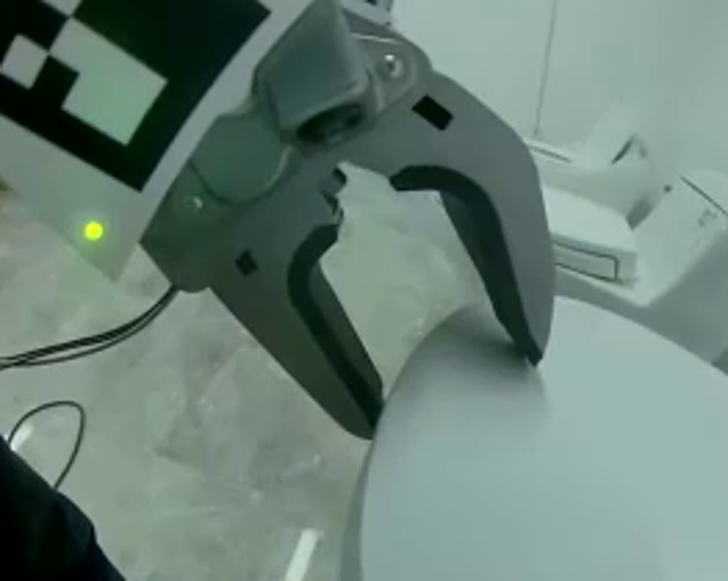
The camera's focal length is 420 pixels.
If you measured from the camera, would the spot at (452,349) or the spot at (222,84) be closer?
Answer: The spot at (222,84) is in front.
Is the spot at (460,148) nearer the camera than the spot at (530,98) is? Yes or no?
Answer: yes
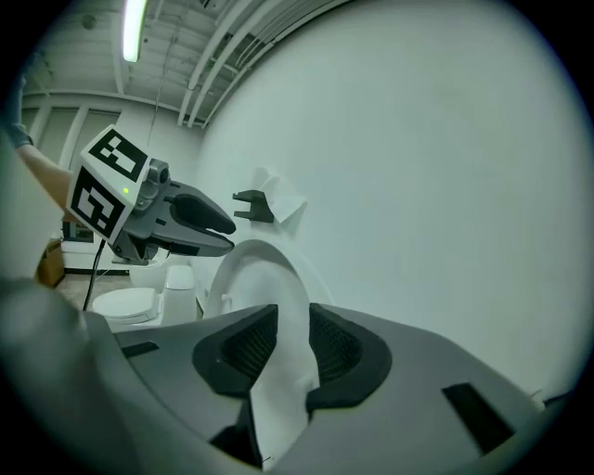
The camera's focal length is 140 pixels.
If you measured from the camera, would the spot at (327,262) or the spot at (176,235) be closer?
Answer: The spot at (176,235) is in front.
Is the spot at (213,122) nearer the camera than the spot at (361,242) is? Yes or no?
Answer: no
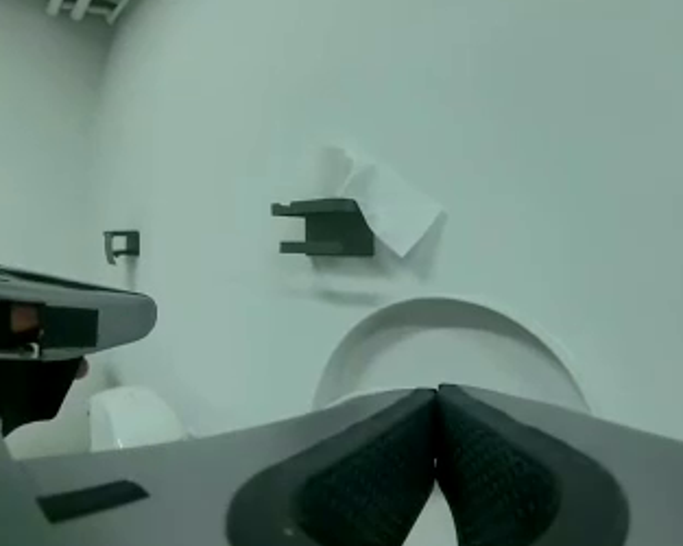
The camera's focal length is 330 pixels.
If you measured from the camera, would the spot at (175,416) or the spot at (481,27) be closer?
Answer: The spot at (481,27) is in front.
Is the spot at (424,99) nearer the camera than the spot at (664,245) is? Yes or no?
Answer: no
